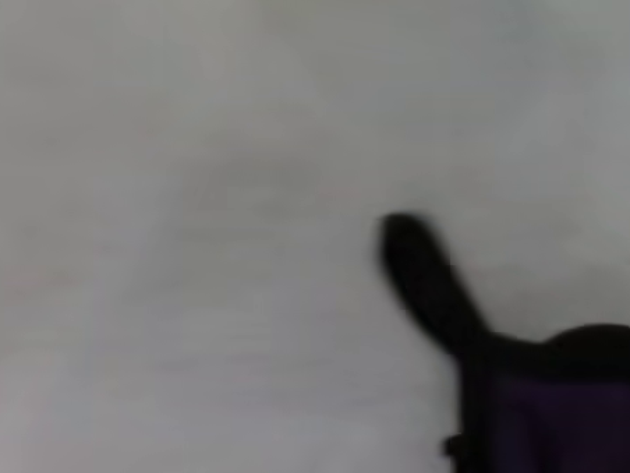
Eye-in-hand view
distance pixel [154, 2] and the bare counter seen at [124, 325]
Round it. 9 cm
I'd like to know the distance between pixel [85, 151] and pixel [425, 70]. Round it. 10 cm
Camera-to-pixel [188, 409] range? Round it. 23 cm
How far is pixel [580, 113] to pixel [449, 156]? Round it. 4 cm
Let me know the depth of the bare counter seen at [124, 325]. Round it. 23 cm
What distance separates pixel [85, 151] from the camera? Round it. 24 cm
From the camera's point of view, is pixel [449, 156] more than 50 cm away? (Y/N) N
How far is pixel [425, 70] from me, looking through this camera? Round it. 25 cm
